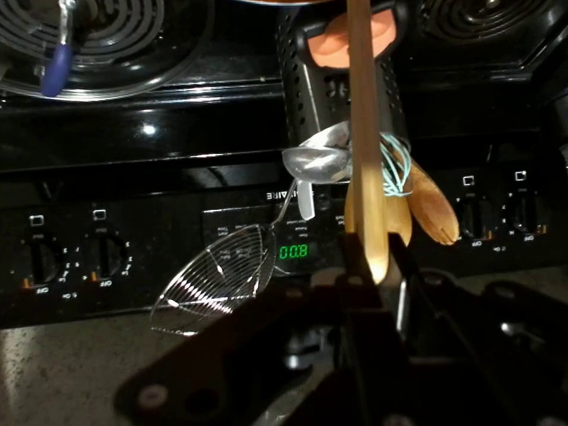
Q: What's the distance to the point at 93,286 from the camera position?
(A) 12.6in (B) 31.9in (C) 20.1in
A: C
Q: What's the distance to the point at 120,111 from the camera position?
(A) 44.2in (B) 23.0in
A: B
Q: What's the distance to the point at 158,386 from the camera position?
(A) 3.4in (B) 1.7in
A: A
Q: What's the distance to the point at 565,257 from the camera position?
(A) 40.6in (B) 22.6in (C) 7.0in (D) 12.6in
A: B
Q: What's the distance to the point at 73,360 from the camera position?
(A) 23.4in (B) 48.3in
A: A
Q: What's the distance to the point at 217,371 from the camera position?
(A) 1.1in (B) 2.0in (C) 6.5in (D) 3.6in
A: D
